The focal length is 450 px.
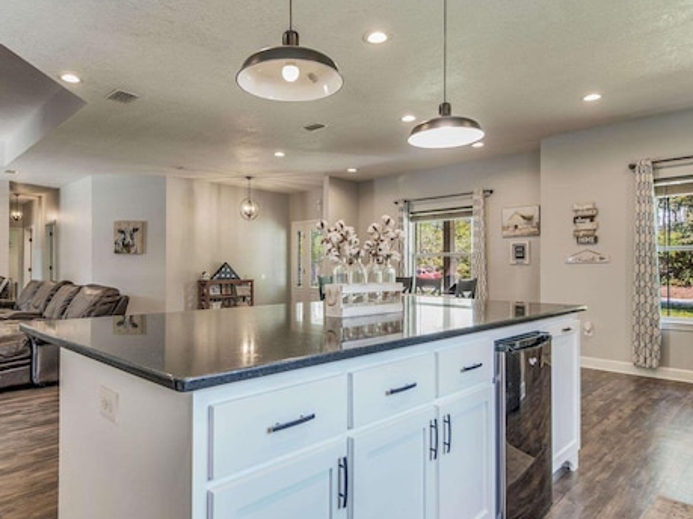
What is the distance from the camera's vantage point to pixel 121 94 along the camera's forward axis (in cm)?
400

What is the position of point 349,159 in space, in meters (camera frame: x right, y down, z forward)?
(0.03, -1.46, 6.63)

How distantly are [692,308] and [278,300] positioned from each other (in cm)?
675

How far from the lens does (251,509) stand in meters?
1.03

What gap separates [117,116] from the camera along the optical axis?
4.58m

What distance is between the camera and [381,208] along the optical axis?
8081mm

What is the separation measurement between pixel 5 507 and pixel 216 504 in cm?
193

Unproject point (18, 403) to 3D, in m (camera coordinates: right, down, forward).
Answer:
(-2.87, 1.26, 3.69)

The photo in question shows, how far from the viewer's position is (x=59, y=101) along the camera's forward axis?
485 cm

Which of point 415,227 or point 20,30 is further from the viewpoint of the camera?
point 415,227

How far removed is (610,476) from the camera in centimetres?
258

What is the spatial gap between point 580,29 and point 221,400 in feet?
11.2

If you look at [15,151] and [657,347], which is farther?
[15,151]

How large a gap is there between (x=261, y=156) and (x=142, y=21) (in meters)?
3.46

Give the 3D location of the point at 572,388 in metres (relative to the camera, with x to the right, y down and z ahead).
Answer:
(1.30, 0.75, 2.62)

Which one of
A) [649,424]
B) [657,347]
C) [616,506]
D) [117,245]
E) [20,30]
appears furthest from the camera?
[117,245]

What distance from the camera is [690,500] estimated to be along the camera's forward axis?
7.58 feet

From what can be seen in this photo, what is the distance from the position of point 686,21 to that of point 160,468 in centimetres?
396

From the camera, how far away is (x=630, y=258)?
5120mm

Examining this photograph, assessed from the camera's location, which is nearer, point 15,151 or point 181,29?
point 181,29

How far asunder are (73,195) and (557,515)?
908 cm

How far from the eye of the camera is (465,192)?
7.05 metres

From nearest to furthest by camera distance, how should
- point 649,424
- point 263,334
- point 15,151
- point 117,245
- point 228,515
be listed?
point 228,515 → point 263,334 → point 649,424 → point 15,151 → point 117,245
